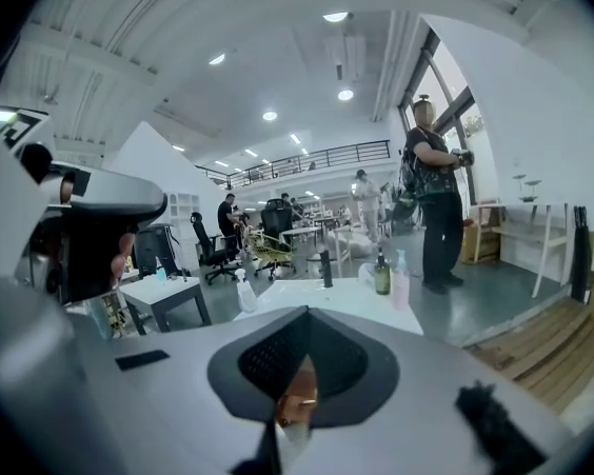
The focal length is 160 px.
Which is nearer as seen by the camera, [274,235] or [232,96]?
[274,235]

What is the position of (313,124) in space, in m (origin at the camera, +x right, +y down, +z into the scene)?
(0.630, -4.881, 5.894)

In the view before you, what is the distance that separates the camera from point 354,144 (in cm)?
556.2

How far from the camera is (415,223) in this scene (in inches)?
167.25

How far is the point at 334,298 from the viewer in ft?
1.958

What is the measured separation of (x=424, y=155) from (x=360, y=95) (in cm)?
571.9

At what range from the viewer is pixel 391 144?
4.873 metres

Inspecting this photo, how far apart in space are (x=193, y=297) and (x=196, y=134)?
26.538ft

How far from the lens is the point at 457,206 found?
0.963 metres

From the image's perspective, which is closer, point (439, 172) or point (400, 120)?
point (439, 172)

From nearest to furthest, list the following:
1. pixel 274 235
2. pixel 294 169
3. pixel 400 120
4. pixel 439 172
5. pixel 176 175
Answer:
pixel 439 172 < pixel 274 235 < pixel 176 175 < pixel 400 120 < pixel 294 169

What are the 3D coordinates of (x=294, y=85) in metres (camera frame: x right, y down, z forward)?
(-0.203, -5.039, 4.003)

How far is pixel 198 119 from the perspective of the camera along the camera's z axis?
4958mm

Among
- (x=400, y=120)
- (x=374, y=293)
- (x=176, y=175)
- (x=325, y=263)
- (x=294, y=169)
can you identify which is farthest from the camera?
(x=294, y=169)

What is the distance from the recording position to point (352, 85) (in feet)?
12.464

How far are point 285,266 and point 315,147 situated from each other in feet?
18.635

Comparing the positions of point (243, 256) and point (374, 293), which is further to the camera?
point (243, 256)

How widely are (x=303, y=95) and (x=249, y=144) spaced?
3600mm

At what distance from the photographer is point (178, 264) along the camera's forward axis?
7.739 feet

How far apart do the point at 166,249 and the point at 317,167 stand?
19.293 ft

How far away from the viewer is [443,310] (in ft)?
2.887

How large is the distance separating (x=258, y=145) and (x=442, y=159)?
7701 mm

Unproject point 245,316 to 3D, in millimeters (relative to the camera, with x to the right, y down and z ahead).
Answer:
(-189, 288, 540)
